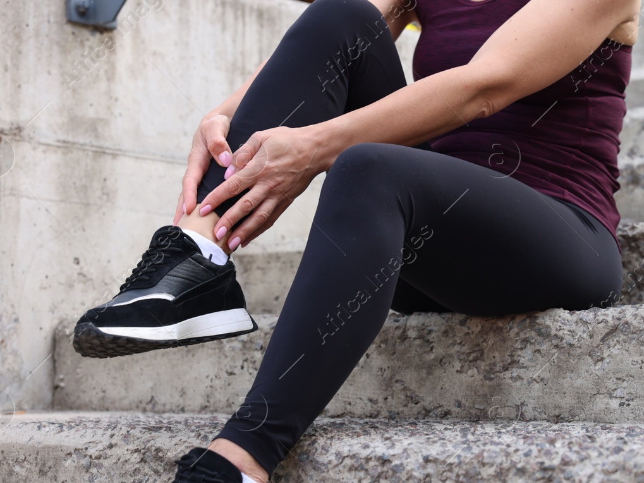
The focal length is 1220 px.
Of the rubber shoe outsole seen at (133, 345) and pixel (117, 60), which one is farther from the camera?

pixel (117, 60)

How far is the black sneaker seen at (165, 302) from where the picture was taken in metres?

1.60 m

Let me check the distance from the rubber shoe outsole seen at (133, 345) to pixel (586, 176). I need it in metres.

0.71 m

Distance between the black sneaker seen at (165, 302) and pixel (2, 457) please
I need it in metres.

0.42 m

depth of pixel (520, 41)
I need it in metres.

1.67 m

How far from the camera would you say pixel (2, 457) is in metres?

1.81 m

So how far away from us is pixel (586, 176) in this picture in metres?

1.81 m

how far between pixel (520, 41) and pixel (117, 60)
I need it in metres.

0.99 m

